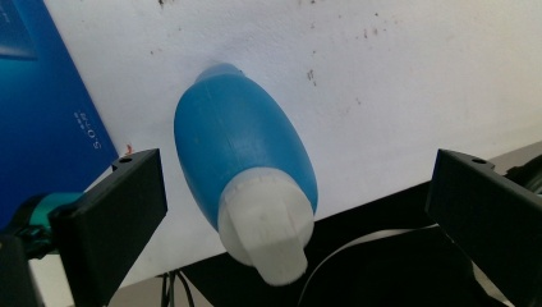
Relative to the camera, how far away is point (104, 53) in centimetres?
23.3

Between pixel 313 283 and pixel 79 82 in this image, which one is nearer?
pixel 79 82

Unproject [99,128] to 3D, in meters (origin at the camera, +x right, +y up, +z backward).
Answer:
(-0.148, 0.022, -0.238)

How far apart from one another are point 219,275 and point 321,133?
21.1 cm

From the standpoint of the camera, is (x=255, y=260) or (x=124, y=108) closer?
(x=255, y=260)

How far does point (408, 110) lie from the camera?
299mm

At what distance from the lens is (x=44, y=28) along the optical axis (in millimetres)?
202

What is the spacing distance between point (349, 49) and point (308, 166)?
0.628ft

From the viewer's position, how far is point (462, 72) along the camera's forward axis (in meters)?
0.295

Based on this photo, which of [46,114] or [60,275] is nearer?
[46,114]

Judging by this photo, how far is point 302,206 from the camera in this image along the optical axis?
92 mm

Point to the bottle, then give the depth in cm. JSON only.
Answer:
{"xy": [239, 145], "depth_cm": 10.2}

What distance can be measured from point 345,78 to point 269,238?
228mm

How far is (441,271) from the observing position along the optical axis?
36.4 cm

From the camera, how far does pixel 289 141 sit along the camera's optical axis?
0.112 metres

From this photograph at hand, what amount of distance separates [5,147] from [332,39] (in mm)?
251

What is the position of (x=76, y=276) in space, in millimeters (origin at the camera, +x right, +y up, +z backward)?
(-42, -27, -60)

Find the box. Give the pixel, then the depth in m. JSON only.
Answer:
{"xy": [44, 115], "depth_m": 0.175}

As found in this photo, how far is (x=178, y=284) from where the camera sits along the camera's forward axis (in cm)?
32.5
